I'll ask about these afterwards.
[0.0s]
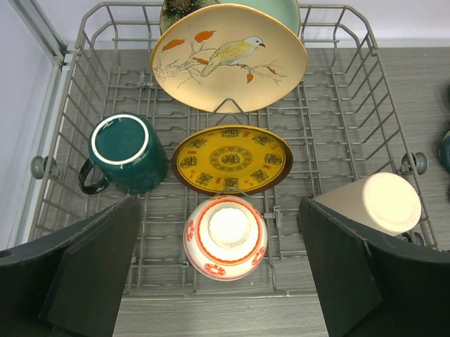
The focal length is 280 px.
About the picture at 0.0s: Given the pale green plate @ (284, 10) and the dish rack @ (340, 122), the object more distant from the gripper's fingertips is the dish rack.
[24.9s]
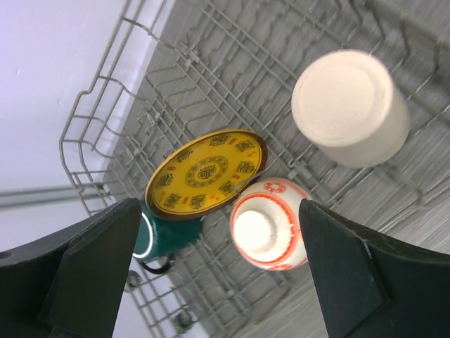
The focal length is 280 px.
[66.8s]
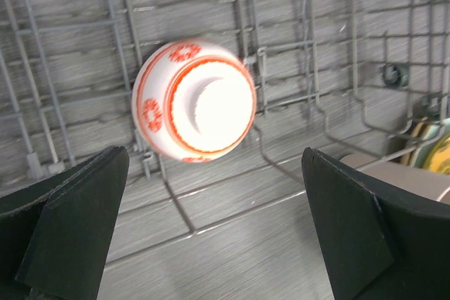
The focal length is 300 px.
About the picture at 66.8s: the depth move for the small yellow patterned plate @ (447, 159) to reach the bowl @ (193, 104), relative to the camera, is closer
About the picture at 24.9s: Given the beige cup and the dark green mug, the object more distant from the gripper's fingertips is the dark green mug.
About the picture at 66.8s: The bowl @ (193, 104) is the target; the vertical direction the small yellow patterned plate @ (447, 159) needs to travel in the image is up.
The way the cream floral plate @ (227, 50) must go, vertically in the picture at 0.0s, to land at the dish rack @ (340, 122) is down.
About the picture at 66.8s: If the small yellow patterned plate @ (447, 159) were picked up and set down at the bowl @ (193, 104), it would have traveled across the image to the left.
